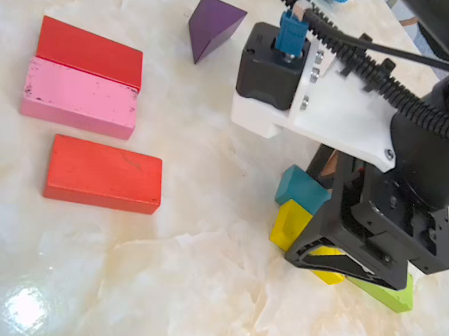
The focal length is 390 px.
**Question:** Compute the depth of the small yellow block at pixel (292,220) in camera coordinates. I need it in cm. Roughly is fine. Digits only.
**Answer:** 27

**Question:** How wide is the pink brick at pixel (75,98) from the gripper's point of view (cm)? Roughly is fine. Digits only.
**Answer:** 3

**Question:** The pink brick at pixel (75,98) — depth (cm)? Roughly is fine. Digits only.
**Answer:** 22

